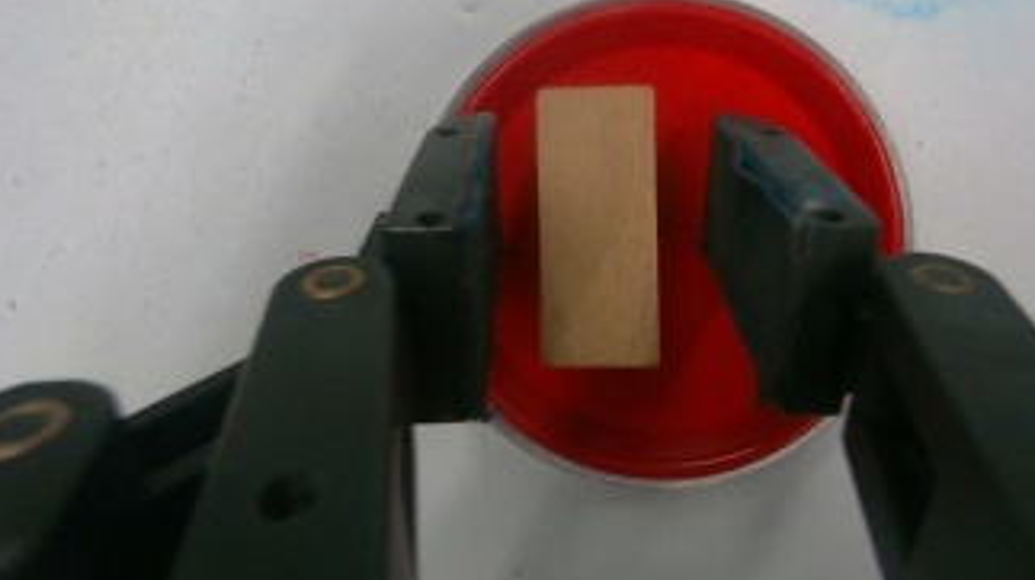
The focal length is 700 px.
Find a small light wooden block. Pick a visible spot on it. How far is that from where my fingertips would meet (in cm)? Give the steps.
Where the fingertips would meet: at (598, 188), depth ≈ 10.8 cm
Small light wooden block: at (597, 120), depth ≈ 8.1 cm
Forward = object depth - fingertip depth = 8.1 - 10.8 = -2.7 cm
Right of the fingertips ≈ -0.1 cm
Down from the fingertips ≈ -0.7 cm
Total distance = √(forward² + right² + down²) = √((-2.7)² + (-0.1)² + (-0.7)²) = 2.8 cm
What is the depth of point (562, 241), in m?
0.082
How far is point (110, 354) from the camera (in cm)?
12.9
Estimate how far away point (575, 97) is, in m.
0.081
